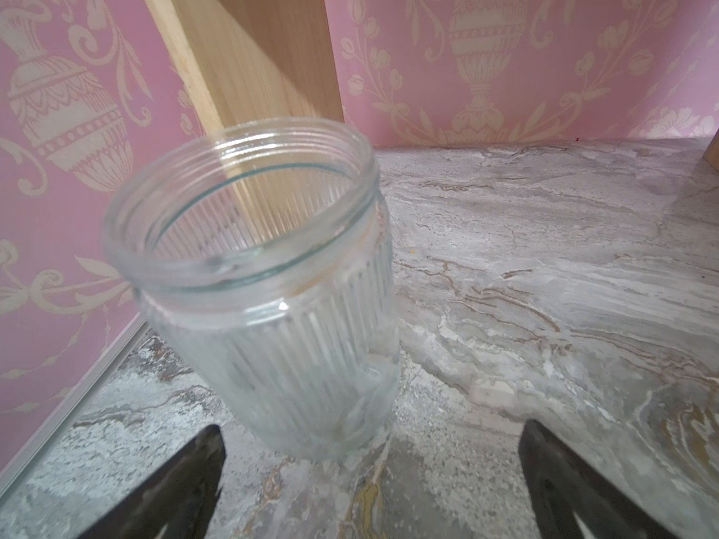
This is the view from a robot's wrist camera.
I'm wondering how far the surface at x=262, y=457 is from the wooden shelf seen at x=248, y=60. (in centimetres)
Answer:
22.3 cm
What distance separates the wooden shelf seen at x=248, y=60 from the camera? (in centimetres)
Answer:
19.7 cm
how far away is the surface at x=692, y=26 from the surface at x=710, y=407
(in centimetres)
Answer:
35.8 cm
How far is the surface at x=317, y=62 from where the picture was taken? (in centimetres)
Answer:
28.6 cm
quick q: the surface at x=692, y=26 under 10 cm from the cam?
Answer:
No
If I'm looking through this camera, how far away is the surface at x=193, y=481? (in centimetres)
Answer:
8.2 cm
